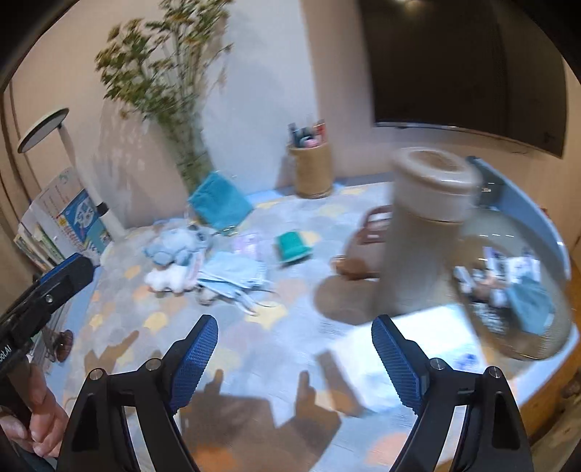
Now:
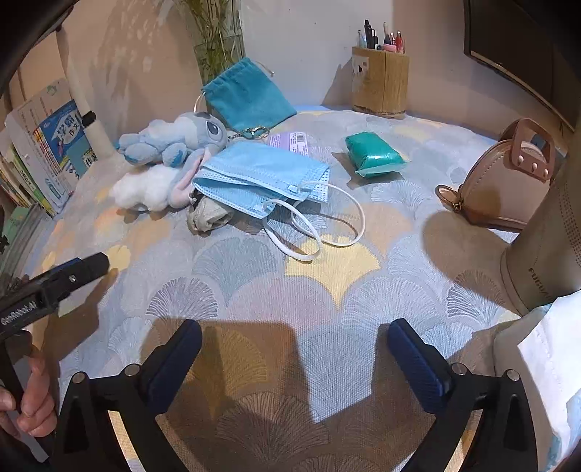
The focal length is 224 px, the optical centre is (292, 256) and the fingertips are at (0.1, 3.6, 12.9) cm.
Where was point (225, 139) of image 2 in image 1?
[209, 240]
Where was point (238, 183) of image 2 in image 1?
[219, 280]
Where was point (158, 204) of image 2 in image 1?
[178, 289]
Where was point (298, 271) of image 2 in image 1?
[251, 320]
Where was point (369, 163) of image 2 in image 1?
[288, 255]
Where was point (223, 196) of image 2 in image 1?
[213, 287]
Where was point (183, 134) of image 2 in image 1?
[185, 244]
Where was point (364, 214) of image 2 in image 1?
[284, 287]
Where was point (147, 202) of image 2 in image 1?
[171, 287]
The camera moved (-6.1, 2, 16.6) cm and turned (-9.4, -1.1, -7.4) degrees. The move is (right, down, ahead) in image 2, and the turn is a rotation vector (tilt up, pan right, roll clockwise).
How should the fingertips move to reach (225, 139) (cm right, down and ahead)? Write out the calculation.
Same point in image 1: (209, 240)
Lens distortion: too large to triangulate
Estimated depth ≈ 22.0 cm
Right of the camera ≈ -7.6 cm
Down from the camera ≈ -13.2 cm
Offset = (right, down, depth) − fingertips = (-7.6, -13.2, 22.0) − (0.1, 3.6, 12.9) = (-7.7, -16.8, 9.1) cm
Between the fingers? no
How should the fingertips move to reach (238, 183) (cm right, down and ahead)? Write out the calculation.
Same point in image 1: (219, 280)
Lens distortion: too large to triangulate
Estimated depth ≈ 14.5 cm
Right of the camera ≈ -3.7 cm
Down from the camera ≈ -5.0 cm
Offset = (right, down, depth) − fingertips = (-3.7, -5.0, 14.5) − (0.1, 3.6, 12.9) = (-3.8, -8.6, 1.6) cm
Between the fingers? no
